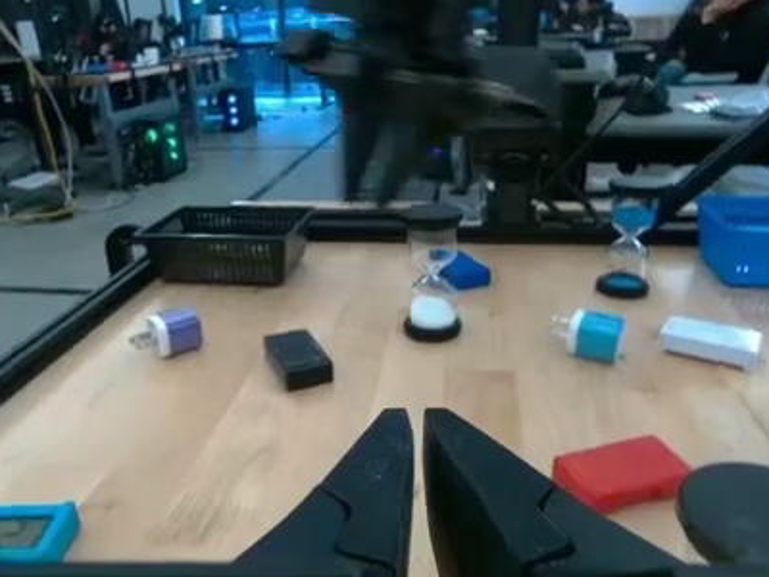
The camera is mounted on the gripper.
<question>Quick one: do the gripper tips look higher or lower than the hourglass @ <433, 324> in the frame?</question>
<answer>lower</answer>
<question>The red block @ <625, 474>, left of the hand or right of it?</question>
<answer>right</answer>
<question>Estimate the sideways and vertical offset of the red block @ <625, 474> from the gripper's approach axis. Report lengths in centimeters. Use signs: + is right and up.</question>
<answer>(+12.5, -12.3)</answer>
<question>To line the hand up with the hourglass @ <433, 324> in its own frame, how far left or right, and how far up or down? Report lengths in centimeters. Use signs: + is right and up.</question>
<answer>(+4.9, -11.2)</answer>
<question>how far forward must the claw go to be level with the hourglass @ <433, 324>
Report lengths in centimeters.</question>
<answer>35.8</answer>
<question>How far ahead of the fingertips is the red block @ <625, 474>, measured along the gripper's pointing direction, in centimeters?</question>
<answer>17.0</answer>
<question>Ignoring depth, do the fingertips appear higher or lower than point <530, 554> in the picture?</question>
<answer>higher</answer>
